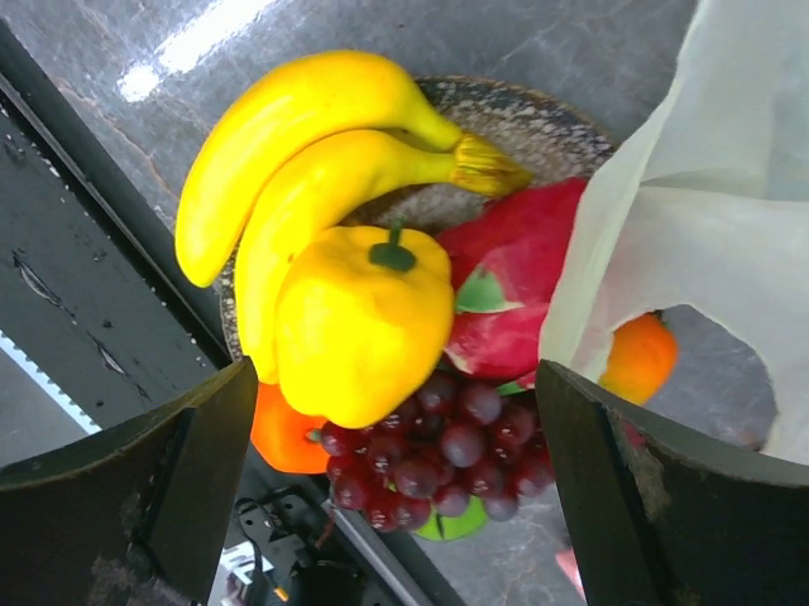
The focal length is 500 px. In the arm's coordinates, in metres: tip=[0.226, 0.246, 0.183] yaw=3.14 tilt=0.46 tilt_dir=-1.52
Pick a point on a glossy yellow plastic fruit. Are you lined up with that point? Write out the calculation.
Glossy yellow plastic fruit: at (321, 95)
Where the gripper would land: (398, 322)
Offset right in the picture ~ -0.033 m
Offset up in the picture ~ 0.077 m
Picture right, in the arm's axes = (cos(yaw), sin(yaw)) = (cos(3.14), sin(3.14)) = (-1.000, 0.002)
Picture up, in the arm's axes = (-sin(yaw), cos(yaw)) = (-0.002, -1.000)
Move = offset right * picture right + offset up * picture up = -0.033 * (-1.000, 0.002) + 0.077 * (-0.002, -1.000) = (0.033, -0.077) m
Target = tip + move = (0.226, 0.246) + (0.033, -0.077) = (0.259, 0.169) m
Length of the move = sqrt(0.033**2 + (-0.077)**2) = 0.084 m
Lined up (within 0.02 m)? 0.084 >= 0.02, so no
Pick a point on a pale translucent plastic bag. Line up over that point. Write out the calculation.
Pale translucent plastic bag: at (692, 217)
Where the gripper would land: (398, 322)
Offset right in the picture ~ 0.121 m
Offset up in the picture ~ 0.030 m
Picture right, in the arm's axes = (cos(yaw), sin(yaw)) = (cos(3.14), sin(3.14)) = (-1.000, 0.002)
Picture up, in the arm's axes = (-sin(yaw), cos(yaw)) = (-0.002, -1.000)
Move = offset right * picture right + offset up * picture up = 0.121 * (-1.000, 0.002) + 0.030 * (-0.002, -1.000) = (-0.121, -0.030) m
Target = tip + move = (0.226, 0.246) + (-0.121, -0.030) = (0.105, 0.216) m
Length of the move = sqrt((-0.121)**2 + (-0.030)**2) = 0.125 m
Already lined up (within 0.02 m)? 0.125 >= 0.02, so no
